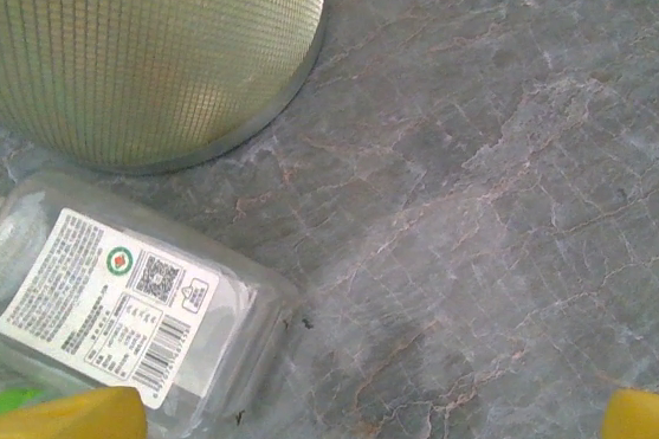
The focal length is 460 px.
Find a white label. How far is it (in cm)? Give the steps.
Pixel: (109, 304)
Opposite edges: (75, 369), (140, 240)
Size in the image = √((140 - 75)² + (369 - 240)²) = 144 px
Real size ≈ 6.0 cm
Distance from the camera = focal length × real size / size in the image = 460 × 6.0 / 144 = 19.2 cm
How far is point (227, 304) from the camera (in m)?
0.197
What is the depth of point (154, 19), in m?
0.163
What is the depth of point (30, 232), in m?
0.210
